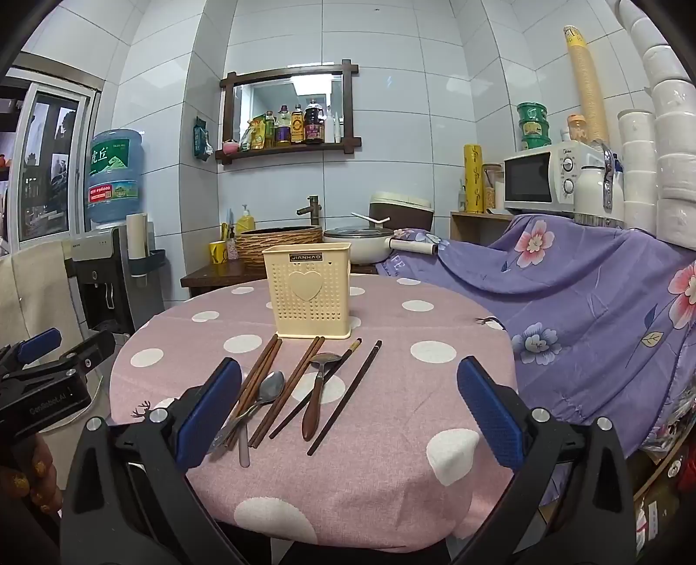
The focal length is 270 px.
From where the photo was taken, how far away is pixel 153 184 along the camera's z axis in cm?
89.2

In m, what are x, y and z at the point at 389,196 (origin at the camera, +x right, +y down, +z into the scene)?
(0.188, -0.381, 1.158)

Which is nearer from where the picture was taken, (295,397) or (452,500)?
(452,500)

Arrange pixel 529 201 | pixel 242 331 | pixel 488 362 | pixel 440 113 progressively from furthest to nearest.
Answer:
pixel 440 113, pixel 529 201, pixel 242 331, pixel 488 362

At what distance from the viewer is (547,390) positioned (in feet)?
1.523

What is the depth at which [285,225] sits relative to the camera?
4.486 ft

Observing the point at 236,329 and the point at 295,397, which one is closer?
the point at 295,397

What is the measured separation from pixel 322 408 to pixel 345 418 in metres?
0.032

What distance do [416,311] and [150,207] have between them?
3.769 feet

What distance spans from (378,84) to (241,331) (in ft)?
4.703

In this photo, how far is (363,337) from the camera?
447 millimetres

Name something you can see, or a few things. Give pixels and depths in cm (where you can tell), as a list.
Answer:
- purple flowered cloth [588, 304]
- round pink dotted table [399, 391]: 30.5 cm
- metal spoon [271, 385]: 30.8 cm
- pot [361, 243]: 95.4 cm
- wooden-handled spoon [311, 413]: 25.7 cm
- microwave [548, 177]: 69.1 cm

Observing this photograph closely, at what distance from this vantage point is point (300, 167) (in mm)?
1297

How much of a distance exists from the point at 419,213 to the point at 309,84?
3.105 ft

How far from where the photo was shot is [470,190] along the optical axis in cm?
119.5

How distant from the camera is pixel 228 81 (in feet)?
3.586

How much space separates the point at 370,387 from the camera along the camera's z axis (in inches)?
12.44

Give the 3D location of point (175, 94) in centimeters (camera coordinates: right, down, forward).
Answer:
(-77.0, -83.1, 78.8)
